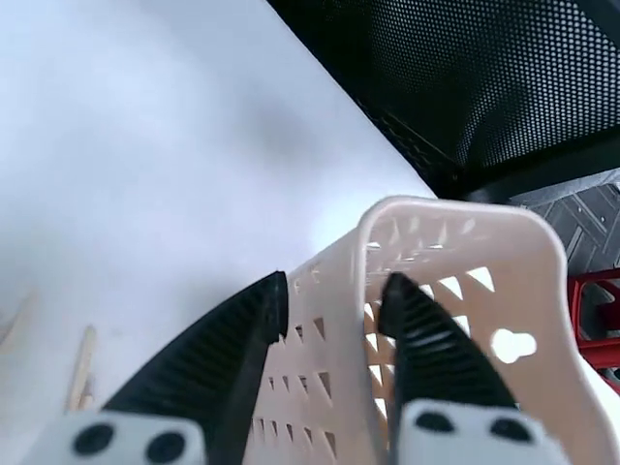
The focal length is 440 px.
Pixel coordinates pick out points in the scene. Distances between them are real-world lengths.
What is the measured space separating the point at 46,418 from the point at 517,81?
348mm

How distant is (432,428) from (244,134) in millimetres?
251

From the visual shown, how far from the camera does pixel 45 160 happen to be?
0.236 m

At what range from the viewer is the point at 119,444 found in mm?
71

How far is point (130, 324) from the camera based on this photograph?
0.225 meters

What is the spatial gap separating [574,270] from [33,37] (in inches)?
58.41

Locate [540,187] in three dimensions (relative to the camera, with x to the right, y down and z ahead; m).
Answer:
(0.192, -0.040, 0.383)

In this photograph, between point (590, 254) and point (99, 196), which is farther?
point (590, 254)

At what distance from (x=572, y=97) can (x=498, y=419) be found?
0.286m

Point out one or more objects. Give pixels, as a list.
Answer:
- dark mesh chair (484, 87)

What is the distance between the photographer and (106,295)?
0.225 metres

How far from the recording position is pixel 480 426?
77 millimetres

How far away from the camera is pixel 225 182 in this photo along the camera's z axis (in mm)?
275

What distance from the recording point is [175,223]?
0.253 metres

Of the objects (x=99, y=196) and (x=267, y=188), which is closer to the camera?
(x=99, y=196)

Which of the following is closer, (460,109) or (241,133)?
(241,133)

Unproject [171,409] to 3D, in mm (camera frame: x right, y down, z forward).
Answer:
(-28, 33, 83)

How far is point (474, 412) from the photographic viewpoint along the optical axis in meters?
0.080
